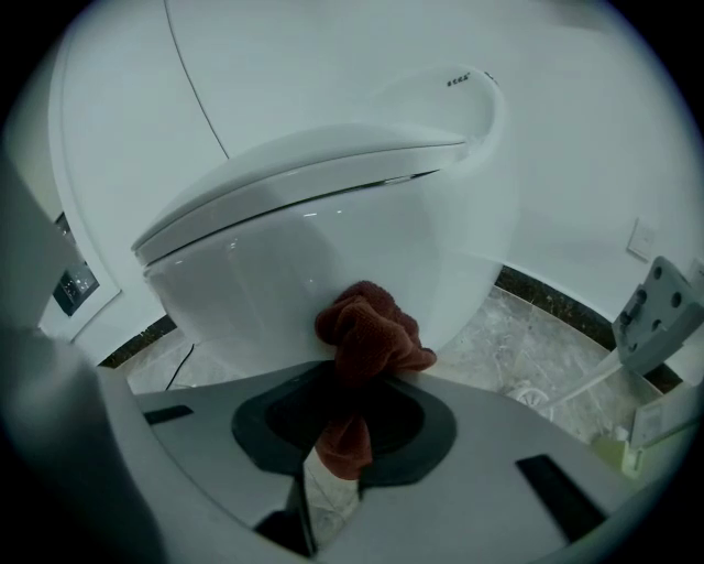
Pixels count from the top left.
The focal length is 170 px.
I'm checking: the spot at x=350, y=376 further than 0.04m from the camera? yes
what is distance of the spot at x=340, y=326 to the camera
Tell me briefly. Estimated at 0.072m.
Which lies at a shorter distance from the camera: the spot at x=484, y=305 or the spot at x=361, y=314? Tell me briefly. That's the spot at x=361, y=314.
Give me the direct distance from the spot at x=350, y=376 to the spot at x=484, y=305. Tell me briefly. approx 0.604m
Find the depth of the spot at x=380, y=365. Tell me briefly. That's 0.069m.
